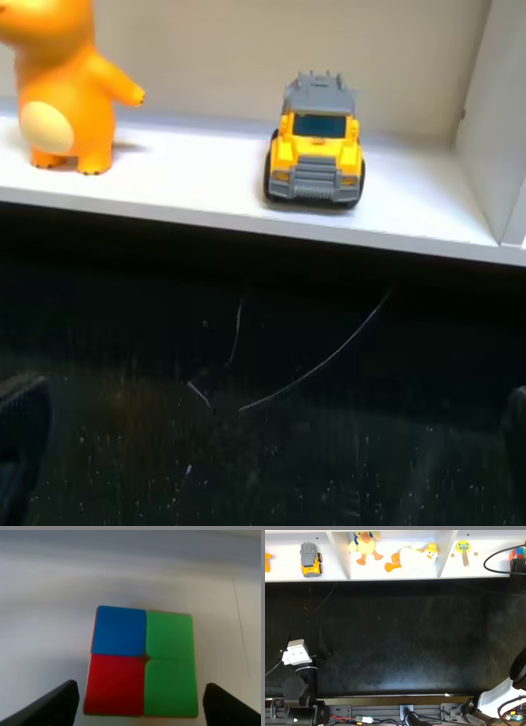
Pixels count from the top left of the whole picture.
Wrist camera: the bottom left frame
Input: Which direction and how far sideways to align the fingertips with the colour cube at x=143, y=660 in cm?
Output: Right 0.1 centimeters
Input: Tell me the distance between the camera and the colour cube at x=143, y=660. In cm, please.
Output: 8.7 centimeters
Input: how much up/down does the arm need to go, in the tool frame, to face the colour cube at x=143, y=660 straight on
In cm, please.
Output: Up 1.9 centimeters
